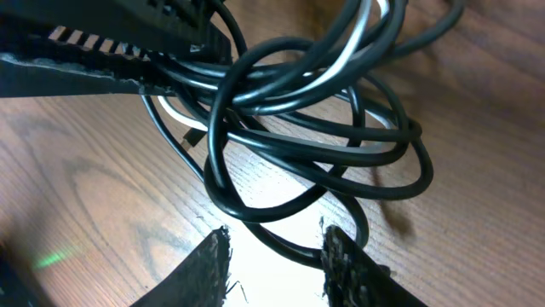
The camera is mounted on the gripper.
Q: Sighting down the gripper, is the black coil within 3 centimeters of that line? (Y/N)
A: N.
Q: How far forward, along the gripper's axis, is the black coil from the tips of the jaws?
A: About 2.1 centimeters.
